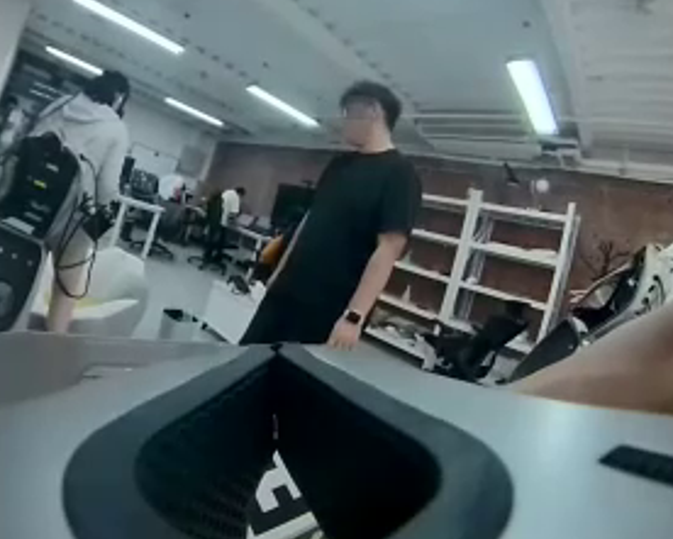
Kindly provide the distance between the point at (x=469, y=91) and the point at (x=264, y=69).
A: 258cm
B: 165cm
A
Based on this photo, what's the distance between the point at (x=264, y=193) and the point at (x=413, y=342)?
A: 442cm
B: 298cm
B
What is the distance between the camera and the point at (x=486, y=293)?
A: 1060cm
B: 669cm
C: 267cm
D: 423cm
D
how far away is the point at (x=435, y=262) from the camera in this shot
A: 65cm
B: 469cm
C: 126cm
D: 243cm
B
